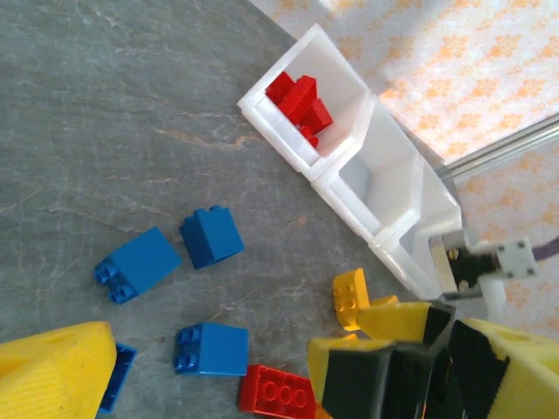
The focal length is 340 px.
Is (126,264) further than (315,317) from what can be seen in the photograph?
No

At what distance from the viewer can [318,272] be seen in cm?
38.2

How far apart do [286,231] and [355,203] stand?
9.7cm

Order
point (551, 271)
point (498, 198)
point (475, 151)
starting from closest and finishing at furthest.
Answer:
point (551, 271) → point (498, 198) → point (475, 151)

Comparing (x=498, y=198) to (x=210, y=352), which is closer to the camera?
(x=210, y=352)

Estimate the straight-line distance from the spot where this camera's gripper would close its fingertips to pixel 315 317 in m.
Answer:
0.273

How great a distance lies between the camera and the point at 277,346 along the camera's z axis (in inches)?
12.08

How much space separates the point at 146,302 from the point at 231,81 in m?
0.276

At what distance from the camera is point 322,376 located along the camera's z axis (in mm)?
204

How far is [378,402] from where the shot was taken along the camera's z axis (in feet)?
0.596

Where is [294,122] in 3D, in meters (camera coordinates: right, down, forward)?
(0.024, -0.109, 0.427)

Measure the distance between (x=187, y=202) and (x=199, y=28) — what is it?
23.5 centimetres

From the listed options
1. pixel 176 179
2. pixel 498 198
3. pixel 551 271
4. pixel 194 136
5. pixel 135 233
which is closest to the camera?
pixel 135 233

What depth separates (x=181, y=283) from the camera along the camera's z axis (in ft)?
0.880

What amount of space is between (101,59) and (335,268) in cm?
31.9

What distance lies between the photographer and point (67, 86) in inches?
10.50

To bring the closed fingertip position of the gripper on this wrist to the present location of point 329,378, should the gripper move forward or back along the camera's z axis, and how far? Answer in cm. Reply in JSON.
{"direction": "forward", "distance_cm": 10.7}

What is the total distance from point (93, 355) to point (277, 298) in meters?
0.250

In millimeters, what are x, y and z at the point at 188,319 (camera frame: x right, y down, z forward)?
(-66, 83, 261)

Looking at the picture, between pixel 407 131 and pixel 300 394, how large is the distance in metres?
0.669

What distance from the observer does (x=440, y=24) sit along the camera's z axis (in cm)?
58.5

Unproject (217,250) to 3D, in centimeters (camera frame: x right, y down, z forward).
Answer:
(-4.5, 3.1, 26.4)

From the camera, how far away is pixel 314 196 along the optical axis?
1.412ft

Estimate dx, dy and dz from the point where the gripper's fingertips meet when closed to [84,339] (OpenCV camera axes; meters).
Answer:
(-0.048, -0.003, -0.010)

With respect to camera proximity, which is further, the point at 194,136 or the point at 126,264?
the point at 194,136

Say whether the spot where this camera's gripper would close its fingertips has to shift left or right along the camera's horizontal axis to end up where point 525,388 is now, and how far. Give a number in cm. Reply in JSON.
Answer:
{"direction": "right", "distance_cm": 4.6}

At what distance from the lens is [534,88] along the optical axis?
704 millimetres
